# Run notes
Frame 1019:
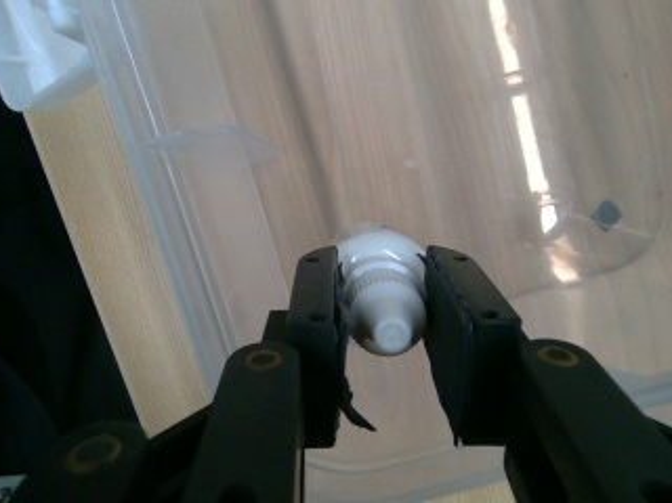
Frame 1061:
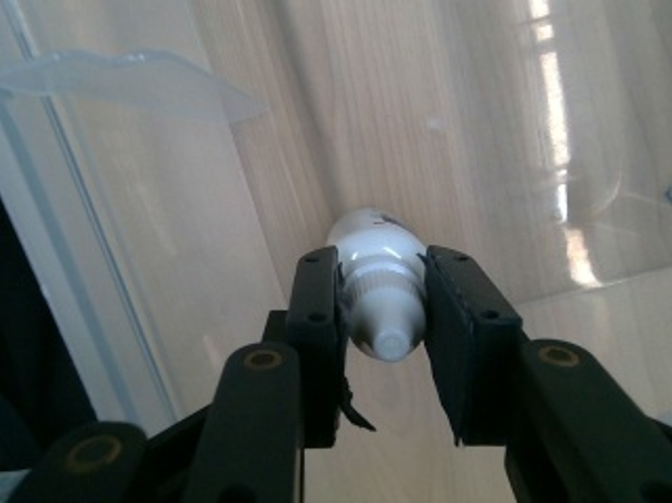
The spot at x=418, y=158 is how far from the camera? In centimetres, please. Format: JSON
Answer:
{"answer_cm": 15.8}
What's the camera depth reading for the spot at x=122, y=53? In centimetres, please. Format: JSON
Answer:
{"answer_cm": 15.3}
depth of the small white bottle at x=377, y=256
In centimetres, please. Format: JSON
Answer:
{"answer_cm": 10.5}
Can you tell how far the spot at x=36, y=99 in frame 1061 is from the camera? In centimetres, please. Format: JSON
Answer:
{"answer_cm": 15.8}
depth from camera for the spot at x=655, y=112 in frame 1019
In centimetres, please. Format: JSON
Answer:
{"answer_cm": 19.6}
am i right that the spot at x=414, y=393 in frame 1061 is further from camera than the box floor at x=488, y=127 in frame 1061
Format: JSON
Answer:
{"answer": true}
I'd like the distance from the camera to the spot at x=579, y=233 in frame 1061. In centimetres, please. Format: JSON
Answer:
{"answer_cm": 16.2}
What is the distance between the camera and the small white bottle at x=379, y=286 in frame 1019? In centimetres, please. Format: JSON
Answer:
{"answer_cm": 9.4}
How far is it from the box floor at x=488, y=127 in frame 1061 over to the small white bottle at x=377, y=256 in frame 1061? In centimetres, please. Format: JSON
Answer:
{"answer_cm": 7.9}
